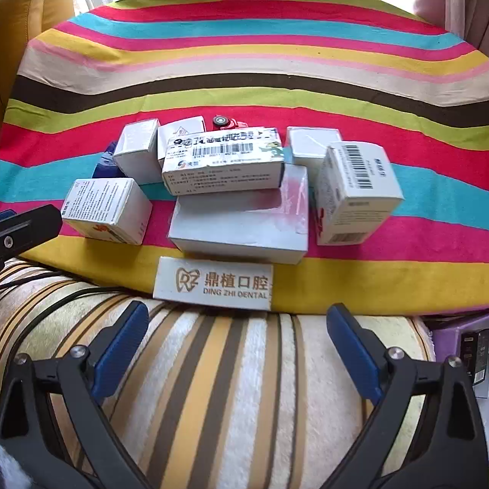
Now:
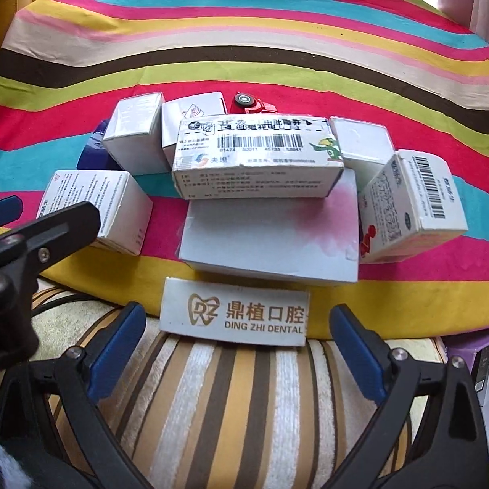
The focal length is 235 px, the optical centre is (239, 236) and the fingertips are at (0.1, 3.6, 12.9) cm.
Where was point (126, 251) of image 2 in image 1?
[131, 241]
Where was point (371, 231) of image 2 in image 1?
[322, 213]
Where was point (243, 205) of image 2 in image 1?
[216, 197]
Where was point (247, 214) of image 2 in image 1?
[218, 204]
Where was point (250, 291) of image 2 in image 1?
[224, 264]
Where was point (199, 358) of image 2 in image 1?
[182, 325]
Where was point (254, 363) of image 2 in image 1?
[229, 329]
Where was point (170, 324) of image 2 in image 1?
[161, 292]
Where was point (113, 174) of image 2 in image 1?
[121, 180]
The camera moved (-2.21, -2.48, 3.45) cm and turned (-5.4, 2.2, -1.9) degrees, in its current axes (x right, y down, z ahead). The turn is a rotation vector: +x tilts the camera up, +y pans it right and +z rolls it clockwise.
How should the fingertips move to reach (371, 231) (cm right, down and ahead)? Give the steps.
Match in image 1: (322, 213)
Lens distortion: too large to triangulate
Depth by eye ≈ 11.3 cm
Right of the camera ≈ 7.2 cm
Down from the camera ≈ -0.2 cm
Offset = (right, down, depth) - fingertips = (7.2, -0.2, 11.3) - (0.1, 3.6, 12.9) = (7.1, -3.8, -1.6) cm
Between the fingers? no
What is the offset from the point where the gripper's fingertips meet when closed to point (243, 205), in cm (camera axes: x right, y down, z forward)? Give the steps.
Match in image 1: (216, 197)
Lens distortion: small
With the camera's turn undone = (216, 197) rotated by (5.4, -2.2, 1.9) degrees = (208, 173)
Shift in x = 208 - 243 = -35 px
Pixels from centre = 208 - 239 = -31 px
Depth = (focal length * move right - pixels from centre * move ahead) / shift = (235 * (-2.21) - (-31) * 3.45) / (-35) = (-519.35 - (-106.95)) / (-35) = -412.4 / (-35) = 11.8 cm
Right of the camera = (x - centre x) * depth / focal length = (243 - 239) * 11.8 / 235 = 0.2 cm
Down from the camera = (y - centre y) * depth / focal length = (205 - 236) * 11.8 / 235 = -1.6 cm
Offset = (right, down, depth) - fingertips = (0.2, -1.6, 11.8) - (0.1, 3.6, 12.9) = (0.1, -5.2, -1.1) cm
Between the fingers? no
